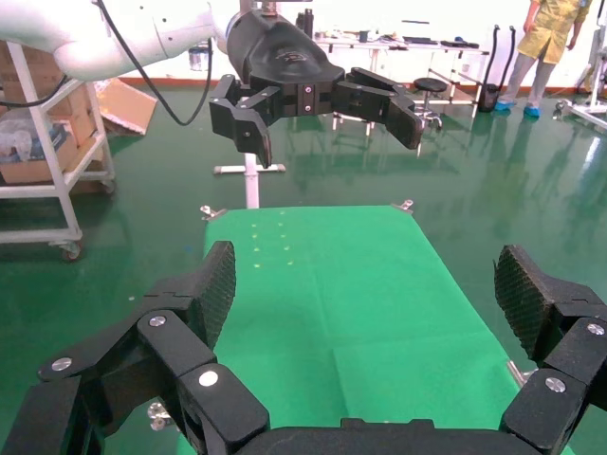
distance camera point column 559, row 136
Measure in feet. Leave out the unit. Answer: 13.1
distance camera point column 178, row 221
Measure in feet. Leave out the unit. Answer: 8.1
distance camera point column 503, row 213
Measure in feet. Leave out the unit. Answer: 9.2
